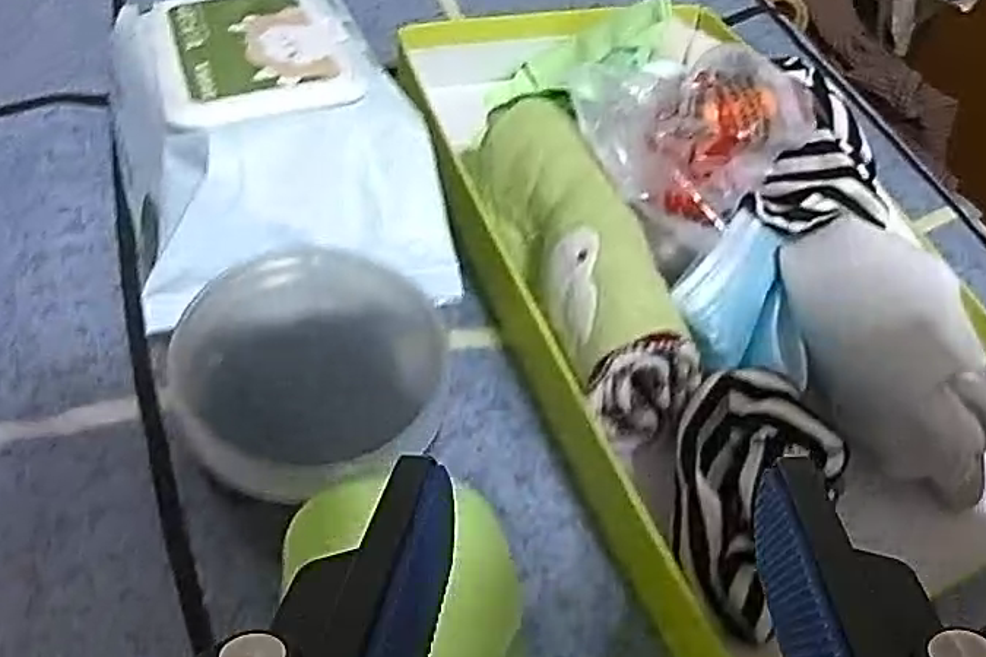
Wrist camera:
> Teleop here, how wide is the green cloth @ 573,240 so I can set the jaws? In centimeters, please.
4.0 centimeters.
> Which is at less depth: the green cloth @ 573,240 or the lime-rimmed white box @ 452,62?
The green cloth.
